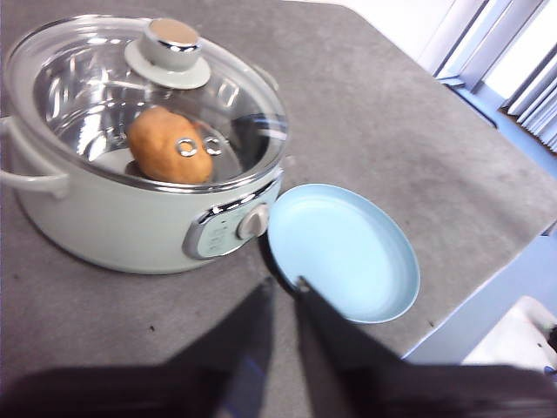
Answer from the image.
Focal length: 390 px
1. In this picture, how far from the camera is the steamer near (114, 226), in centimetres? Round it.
About 31 cm.
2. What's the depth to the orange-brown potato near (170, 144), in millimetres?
It's about 362 mm away.
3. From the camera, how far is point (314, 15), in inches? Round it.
I'd say 39 in.
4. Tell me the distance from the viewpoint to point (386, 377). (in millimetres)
It's roughly 55 mm from the lens.
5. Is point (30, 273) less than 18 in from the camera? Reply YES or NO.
YES
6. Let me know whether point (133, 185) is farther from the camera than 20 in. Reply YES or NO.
NO
